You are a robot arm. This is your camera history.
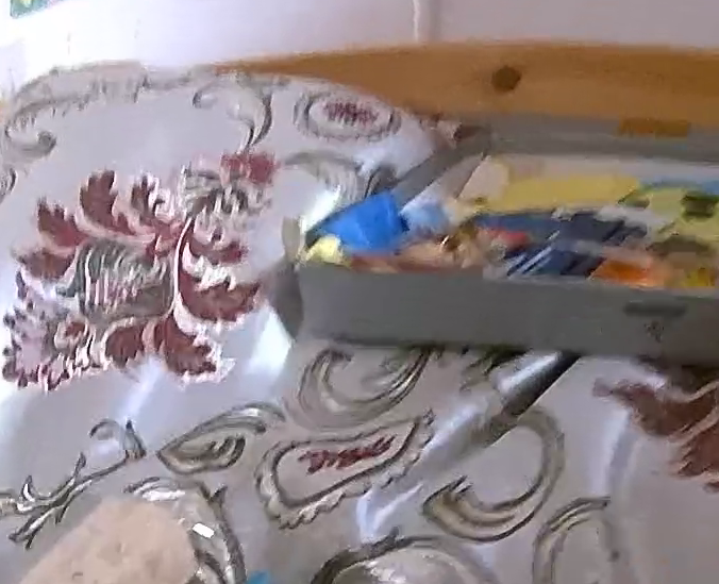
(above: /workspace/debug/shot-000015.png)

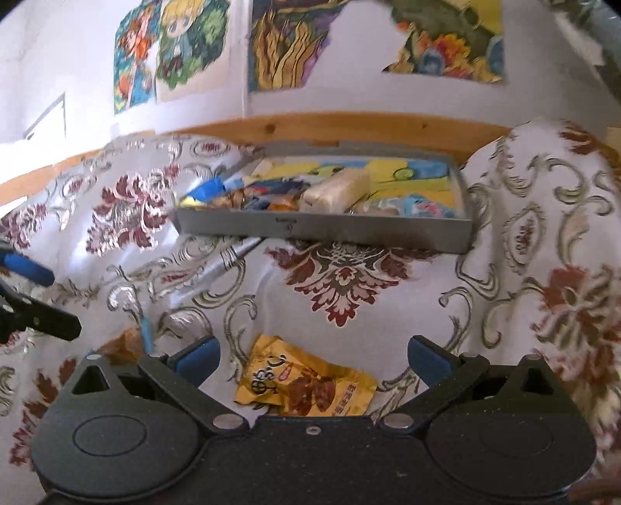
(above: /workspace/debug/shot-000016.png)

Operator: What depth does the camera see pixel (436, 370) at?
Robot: Its depth is about 9.6 centimeters.
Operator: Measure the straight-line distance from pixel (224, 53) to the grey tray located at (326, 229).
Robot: Close to 56.6 centimeters.
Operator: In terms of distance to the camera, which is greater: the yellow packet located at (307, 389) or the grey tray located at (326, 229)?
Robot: Probably the grey tray.
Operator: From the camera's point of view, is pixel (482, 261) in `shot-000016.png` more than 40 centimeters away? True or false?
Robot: false
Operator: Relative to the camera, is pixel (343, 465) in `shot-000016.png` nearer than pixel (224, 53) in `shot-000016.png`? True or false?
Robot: true
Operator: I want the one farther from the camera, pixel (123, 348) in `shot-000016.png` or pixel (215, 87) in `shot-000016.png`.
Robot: Pixel (215, 87) in `shot-000016.png` sits farther back.
